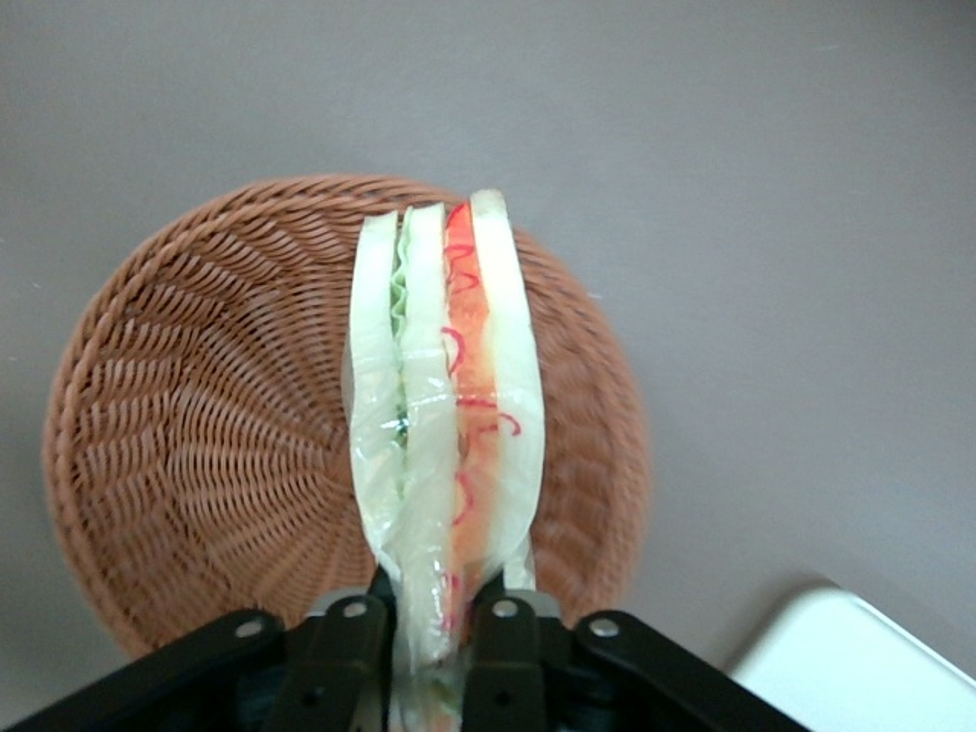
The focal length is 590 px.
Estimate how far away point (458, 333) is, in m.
0.14
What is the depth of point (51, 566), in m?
0.35
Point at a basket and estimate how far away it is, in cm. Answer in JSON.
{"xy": [199, 443], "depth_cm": 32.6}
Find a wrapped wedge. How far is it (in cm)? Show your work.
Location: (444, 443)
Endpoints: (351, 461), (543, 461)
Span in the image = 543 − 351 = 192 px
Physical span ≈ 4.4 cm
Distance = focal length × physical span / span in the image = 590 × 4.4 / 192 = 13.5 cm
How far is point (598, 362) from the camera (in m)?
0.28
